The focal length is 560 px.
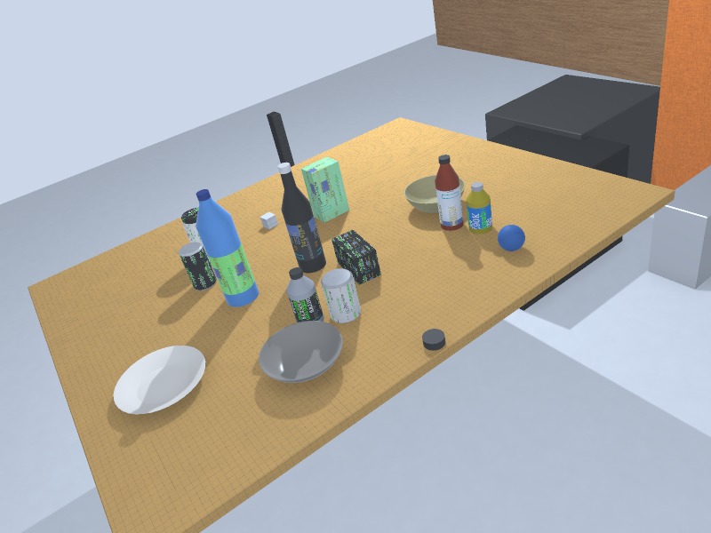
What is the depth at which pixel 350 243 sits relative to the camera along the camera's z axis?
1.444 metres

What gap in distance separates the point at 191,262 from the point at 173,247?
1.110ft

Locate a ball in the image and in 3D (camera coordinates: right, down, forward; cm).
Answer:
(511,237), at (38.0, -7.0, 137.2)

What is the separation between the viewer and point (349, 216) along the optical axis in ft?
5.692

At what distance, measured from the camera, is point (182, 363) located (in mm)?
1298

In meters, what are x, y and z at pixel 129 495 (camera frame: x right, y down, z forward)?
(-0.412, 0.417, 1.026)

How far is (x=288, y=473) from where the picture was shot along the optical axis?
1995 millimetres

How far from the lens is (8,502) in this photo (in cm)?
213.8

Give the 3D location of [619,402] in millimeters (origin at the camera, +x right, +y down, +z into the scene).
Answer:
(918, 475, 1962)

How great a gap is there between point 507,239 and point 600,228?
0.252m

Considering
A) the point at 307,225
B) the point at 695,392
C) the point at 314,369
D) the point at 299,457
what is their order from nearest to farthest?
the point at 299,457 → the point at 314,369 → the point at 307,225 → the point at 695,392

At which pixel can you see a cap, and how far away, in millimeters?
(434, 339), 1177 millimeters

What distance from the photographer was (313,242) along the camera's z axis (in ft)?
4.833

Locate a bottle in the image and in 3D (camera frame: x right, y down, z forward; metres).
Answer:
(300, 224), at (-0.139, -0.107, 1.433)

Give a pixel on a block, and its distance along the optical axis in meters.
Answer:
(268, 220), 1.757 meters

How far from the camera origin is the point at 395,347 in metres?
1.209

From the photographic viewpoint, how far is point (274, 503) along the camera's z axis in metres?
1.905

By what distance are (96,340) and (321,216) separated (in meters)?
0.716

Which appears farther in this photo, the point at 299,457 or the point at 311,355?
the point at 311,355

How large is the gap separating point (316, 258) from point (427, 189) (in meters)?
0.448

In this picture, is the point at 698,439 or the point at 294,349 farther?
the point at 698,439
